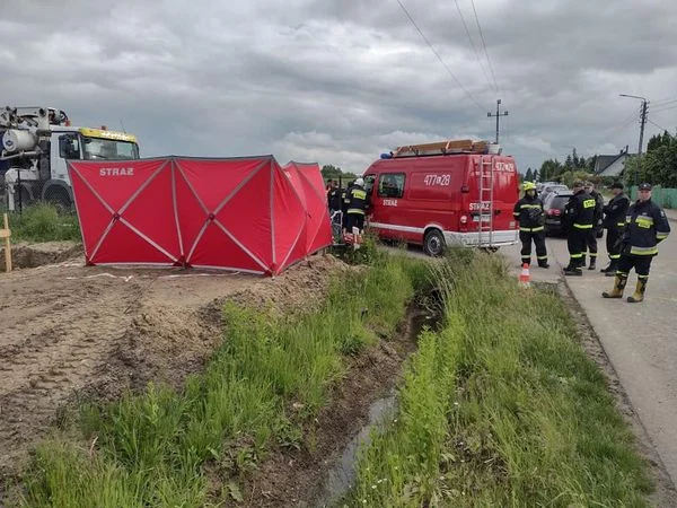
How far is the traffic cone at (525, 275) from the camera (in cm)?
815.6
